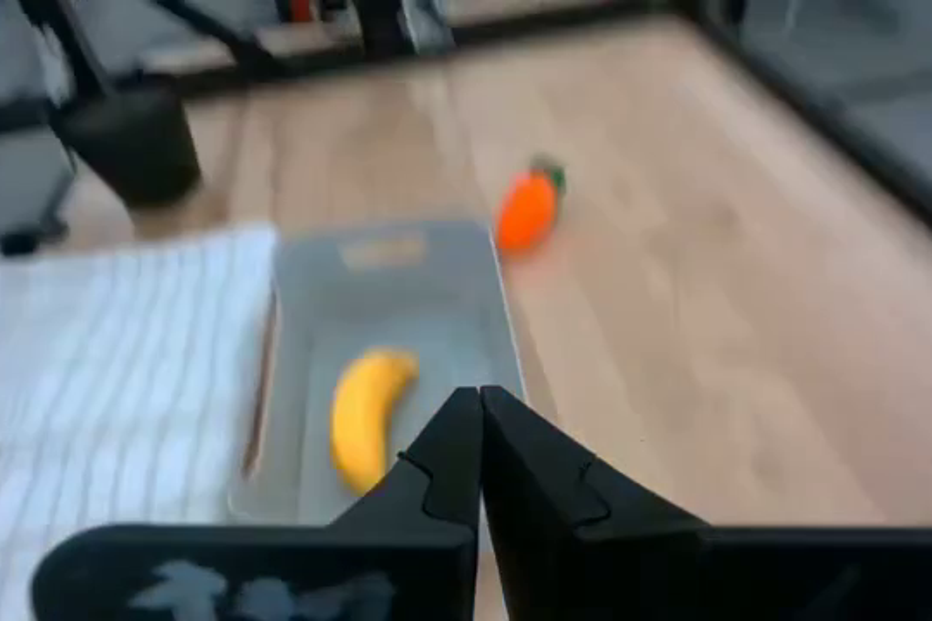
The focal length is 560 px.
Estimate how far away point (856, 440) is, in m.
0.300
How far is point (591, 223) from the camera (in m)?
0.438
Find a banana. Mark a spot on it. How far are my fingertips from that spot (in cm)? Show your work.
Where the fingertips would meet: pixel (475, 407), depth ≈ 10.9 cm
Banana: pixel (368, 414), depth ≈ 31.0 cm
Ahead = object depth - fingertip depth = 31.0 - 10.9 = 20.1 cm
Right of the fingertips ≈ -4.0 cm
Down from the fingertips ≈ 3.8 cm
Distance = √(ahead² + right² + down²) = √(20.1² + (-4.0)² + 3.8²) = 20.8 cm
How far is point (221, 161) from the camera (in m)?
0.560
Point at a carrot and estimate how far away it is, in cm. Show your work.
Pixel: (525, 206)
Opposite edges: (506, 257), (553, 162)
Span in the image = √((553 - 506)² + (257 - 162)²) = 106 px
Physical span ≈ 8.7 cm
Depth = focal length · physical span / span in the image = 560 · 8.7 / 106 = 46.0 cm
